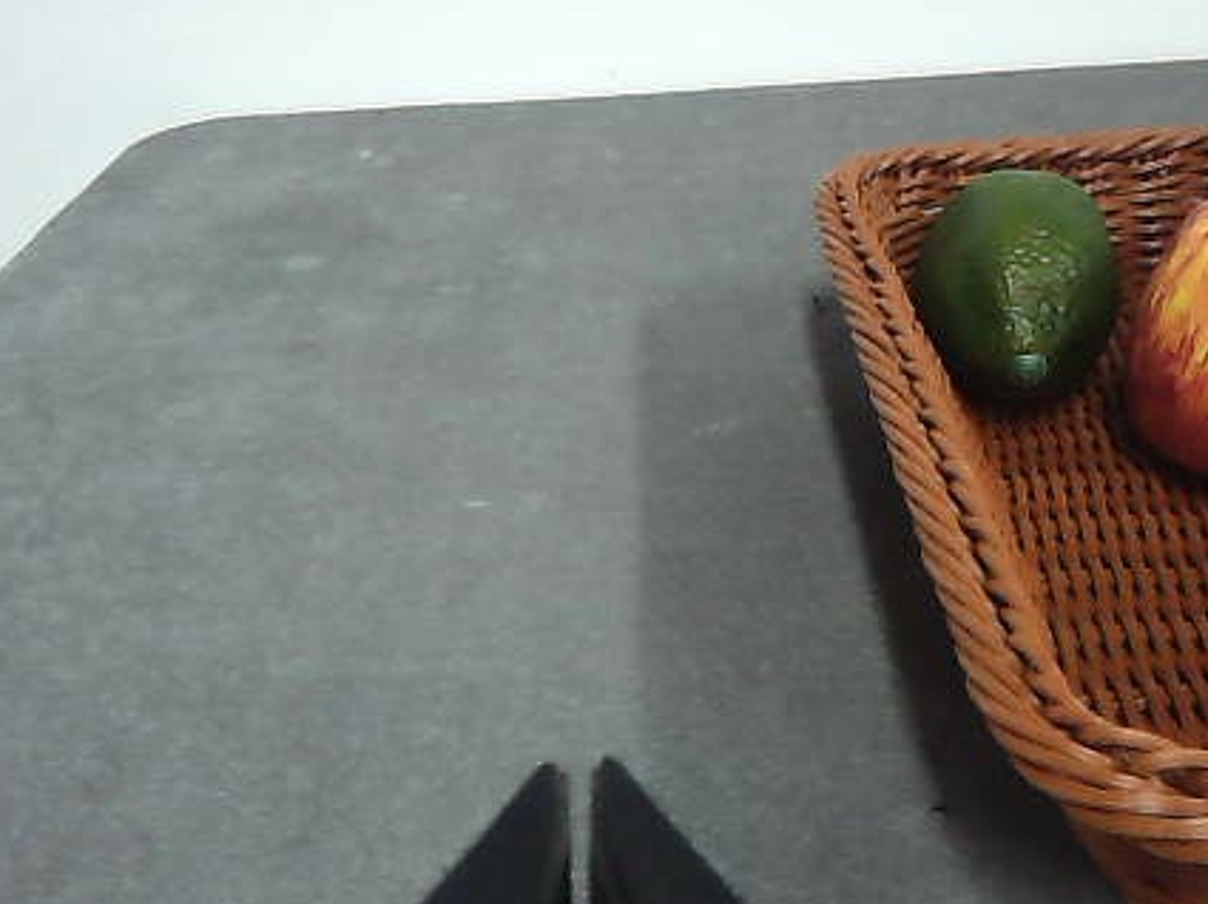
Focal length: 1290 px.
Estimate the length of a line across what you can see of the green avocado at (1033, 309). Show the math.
Physical span ≈ 6.9 cm
Opposite edges: (973, 182), (1072, 390)
Span in pixels = √((1072 - 973)² + (390 - 182)²) = 230 px
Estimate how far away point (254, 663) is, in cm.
32.2
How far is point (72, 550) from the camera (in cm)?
37.0
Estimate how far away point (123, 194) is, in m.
0.64
